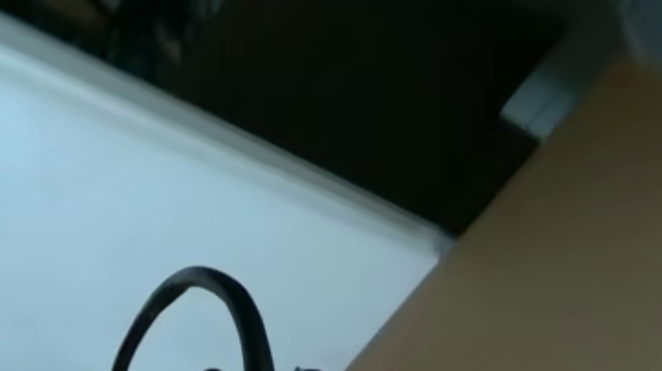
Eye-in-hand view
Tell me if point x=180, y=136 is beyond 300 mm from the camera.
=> Yes.
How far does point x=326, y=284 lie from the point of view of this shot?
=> 82.9 cm.
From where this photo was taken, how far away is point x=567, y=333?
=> 84.9 cm.
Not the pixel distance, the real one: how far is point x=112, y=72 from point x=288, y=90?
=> 26.0 cm.
